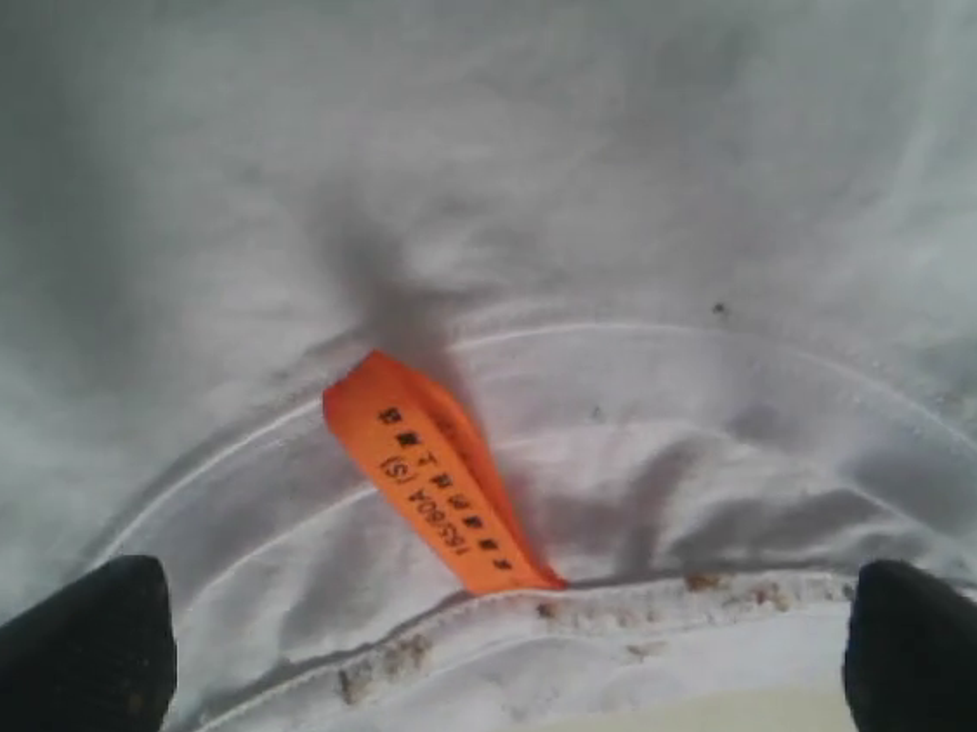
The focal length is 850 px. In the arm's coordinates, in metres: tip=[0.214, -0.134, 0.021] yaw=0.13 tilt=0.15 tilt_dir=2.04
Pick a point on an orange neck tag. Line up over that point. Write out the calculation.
Orange neck tag: at (434, 470)
Where the gripper would land: (509, 559)
Offset right in the picture ≈ -0.011 m
Offset up in the picture ≈ 0.017 m
Picture right, in the arm's axes = (cos(yaw), sin(yaw)) = (cos(0.13), sin(0.13)) = (0.992, 0.130)
Picture up, in the arm's axes = (-sin(yaw), cos(yaw)) = (-0.130, 0.992)
Move = offset right × picture right + offset up × picture up = -0.011 × (0.992, 0.130) + 0.017 × (-0.130, 0.992) = (-0.013, 0.015) m
Goal = tip + move = (0.214, -0.134) + (-0.013, 0.015) = (0.201, -0.119) m
Distance to move = √((-0.013)² + 0.015²) = 0.01985 m
Lined up already (within 0.02 m)? 0.01985 < 0.02, so yes
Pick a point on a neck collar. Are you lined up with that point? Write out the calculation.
Neck collar: at (649, 609)
Where the gripper would land: (509, 559)
Offset right in the picture ≈ 0.023 m
Offset up in the picture ≈ -0.010 m
Picture right, in the arm's axes = (cos(yaw), sin(yaw)) = (cos(0.13), sin(0.13)) = (0.992, 0.130)
Picture up, in the arm's axes = (-sin(yaw), cos(yaw)) = (-0.130, 0.992)
Move = offset right × picture right + offset up × picture up = 0.023 × (0.992, 0.130) + (-0.010) × (-0.130, 0.992) = (0.024, -0.007) m
Goal = tip + move = (0.214, -0.134) + (0.024, -0.007) = (0.238, -0.141) m
Distance to move = √(0.024² + (-0.007)²) = 0.025 m
Lined up (within 0.02 m)? 0.025 ≥ 0.02, so no
